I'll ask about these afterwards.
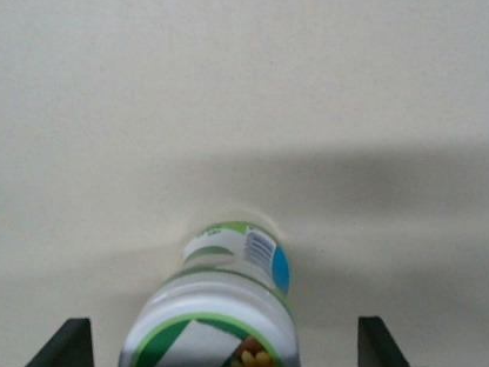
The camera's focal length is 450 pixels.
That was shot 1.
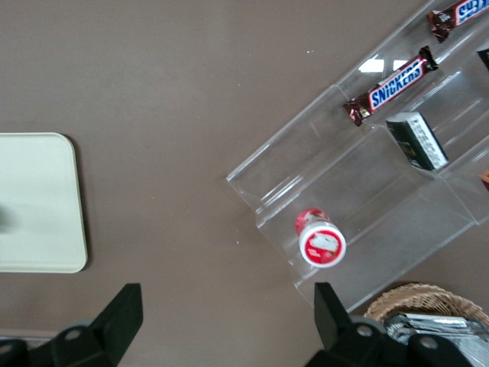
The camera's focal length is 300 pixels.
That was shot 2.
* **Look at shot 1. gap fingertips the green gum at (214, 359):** 25 millimeters.
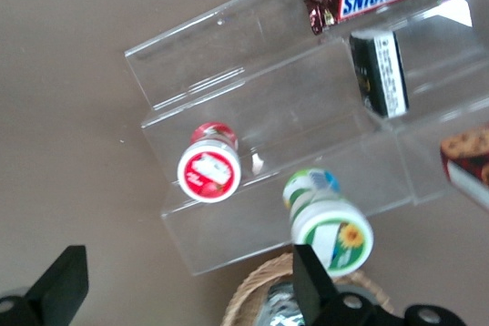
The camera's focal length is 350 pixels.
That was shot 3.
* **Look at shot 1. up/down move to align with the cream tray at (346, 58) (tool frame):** 94 millimeters up.
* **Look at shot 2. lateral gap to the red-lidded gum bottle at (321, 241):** 97 millimeters right.
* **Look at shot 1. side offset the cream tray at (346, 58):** 49 millimeters right.
